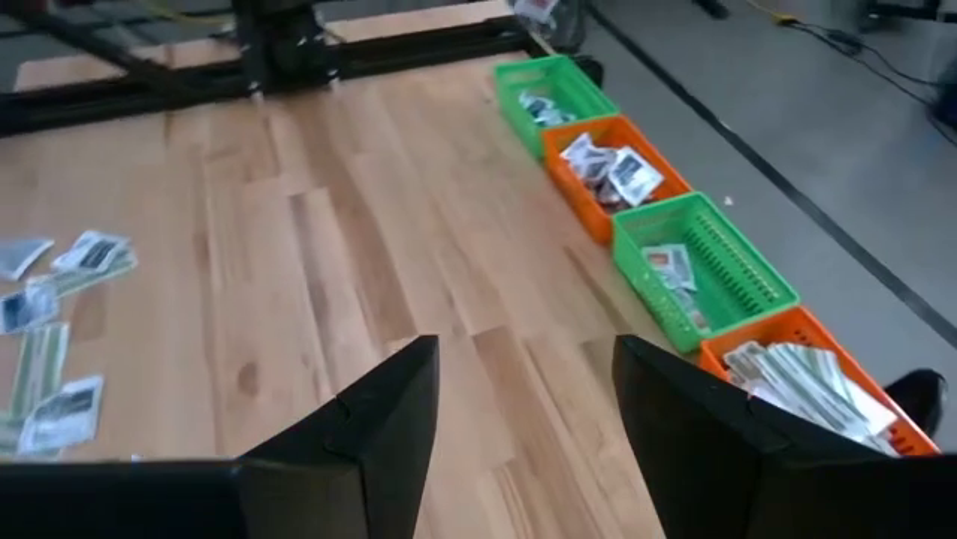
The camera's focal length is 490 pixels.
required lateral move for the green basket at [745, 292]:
Right.
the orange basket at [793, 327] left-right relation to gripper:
Right.
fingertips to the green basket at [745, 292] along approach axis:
340 millimetres.
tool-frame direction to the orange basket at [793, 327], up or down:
Down.
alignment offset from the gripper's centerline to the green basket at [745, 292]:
Right by 241 millimetres / down by 132 millimetres.
